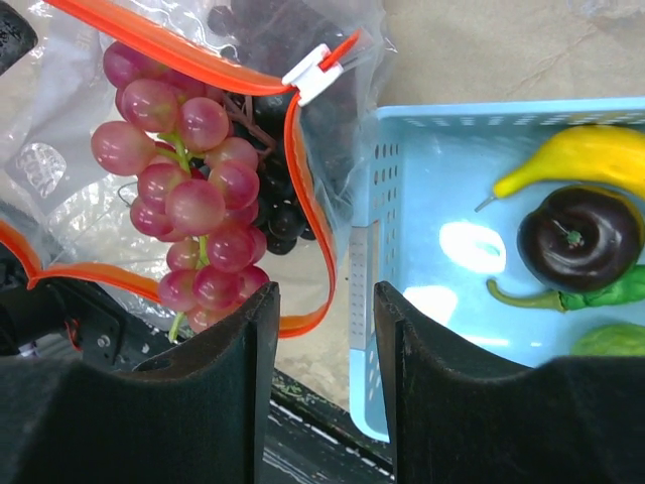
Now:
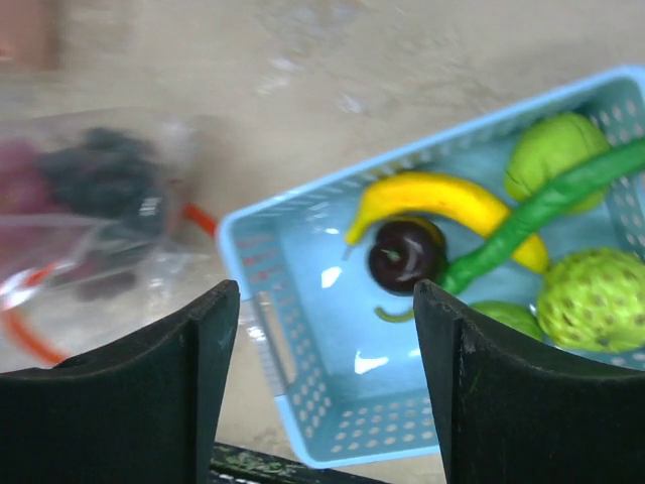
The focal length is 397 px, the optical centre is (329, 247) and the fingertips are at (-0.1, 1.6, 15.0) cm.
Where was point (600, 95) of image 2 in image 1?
out of view
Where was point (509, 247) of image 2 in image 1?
out of view
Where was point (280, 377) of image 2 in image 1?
[366, 329]
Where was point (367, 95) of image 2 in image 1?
out of view
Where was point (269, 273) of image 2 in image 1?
[387, 198]
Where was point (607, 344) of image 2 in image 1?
out of view
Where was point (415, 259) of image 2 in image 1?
[601, 252]
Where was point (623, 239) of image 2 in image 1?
out of view
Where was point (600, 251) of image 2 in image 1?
out of view
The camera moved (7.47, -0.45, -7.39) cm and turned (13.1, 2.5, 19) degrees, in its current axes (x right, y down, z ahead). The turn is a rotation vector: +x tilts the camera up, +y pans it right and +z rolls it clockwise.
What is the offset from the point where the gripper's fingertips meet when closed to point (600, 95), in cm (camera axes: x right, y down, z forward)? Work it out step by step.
Same point in image 1: out of view, so can't triangulate
Depth by eye ≈ 24.5 cm
Right of the camera ≈ 17.0 cm
Down from the camera ≈ -9.5 cm
Offset = (right, down, depth) - fingertips = (17.0, -9.5, 24.5) - (-0.1, 1.6, 15.0) = (17.1, -11.1, 9.5) cm
Is that point where the fingertips would close? no
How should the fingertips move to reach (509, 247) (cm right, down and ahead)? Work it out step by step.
Same point in image 1: out of view, so can't triangulate
Depth by eye ≈ 27.1 cm
Right of the camera = (x - centre x) · depth / focal length = (509 - 329) · 27.1 / 397 = 12.3 cm
Down from the camera = (y - centre y) · depth / focal length = (247 - 247) · 27.1 / 397 = 0.0 cm
Offset = (right, down, depth) - fingertips = (12.3, 0.0, 27.1) - (-0.1, 1.6, 15.0) = (12.4, -1.6, 12.1) cm
Is that point where the fingertips would close? no
